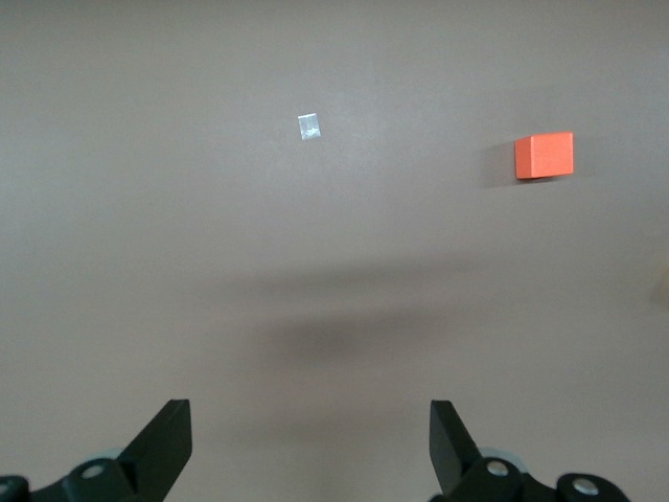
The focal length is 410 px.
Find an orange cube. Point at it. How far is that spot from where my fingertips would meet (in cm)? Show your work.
Where the fingertips would meet: at (312, 408), depth ~ 16.4 cm
Orange cube: at (545, 156), depth ~ 48.3 cm
Forward = object depth - fingertip depth = 48.3 - 16.4 = 31.9 cm
Right of the fingertips ~ 25.9 cm
Down from the fingertips ~ -18.1 cm
Straight-line distance = sqrt(forward**2 + right**2 + down**2) = sqrt(31.9**2 + 25.9**2 + (-18.1)**2) = 44.9 cm
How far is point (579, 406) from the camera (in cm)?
57.4
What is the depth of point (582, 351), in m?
0.56
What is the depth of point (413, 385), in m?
0.57
